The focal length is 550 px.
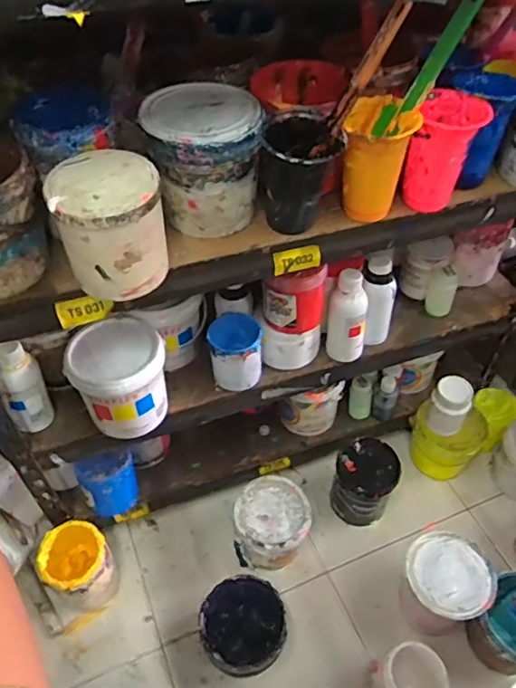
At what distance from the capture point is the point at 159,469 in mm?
968

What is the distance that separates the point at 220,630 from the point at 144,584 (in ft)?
0.54

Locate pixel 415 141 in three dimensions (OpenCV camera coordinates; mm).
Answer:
(173, -222, 600)

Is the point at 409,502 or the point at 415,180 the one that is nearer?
the point at 415,180

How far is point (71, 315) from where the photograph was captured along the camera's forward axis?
59.4 cm

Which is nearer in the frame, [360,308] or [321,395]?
[360,308]

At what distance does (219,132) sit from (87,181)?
0.450 feet

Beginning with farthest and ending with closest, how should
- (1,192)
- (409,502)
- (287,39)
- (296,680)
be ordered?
(409,502) > (296,680) > (287,39) > (1,192)

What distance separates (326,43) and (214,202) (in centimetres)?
28.4

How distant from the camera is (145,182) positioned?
0.51m

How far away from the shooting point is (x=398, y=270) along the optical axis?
929mm

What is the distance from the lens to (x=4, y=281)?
54.8 centimetres

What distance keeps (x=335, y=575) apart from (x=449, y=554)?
0.666 feet

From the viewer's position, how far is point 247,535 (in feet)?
2.81

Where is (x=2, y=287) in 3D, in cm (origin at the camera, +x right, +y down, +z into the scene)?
(-25.8, -5.7, 55.1)

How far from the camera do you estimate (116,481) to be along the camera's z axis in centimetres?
86.3

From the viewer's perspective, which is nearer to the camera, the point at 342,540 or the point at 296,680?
the point at 296,680

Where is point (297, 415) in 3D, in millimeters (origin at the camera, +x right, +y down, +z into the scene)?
(71, 130, 986)

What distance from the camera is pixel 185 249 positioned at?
61.8cm

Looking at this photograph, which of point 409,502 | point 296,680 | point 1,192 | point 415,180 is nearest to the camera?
point 1,192

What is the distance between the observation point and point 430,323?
0.90 meters

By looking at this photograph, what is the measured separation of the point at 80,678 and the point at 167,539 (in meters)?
0.24

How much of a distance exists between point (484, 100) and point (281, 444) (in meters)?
0.65
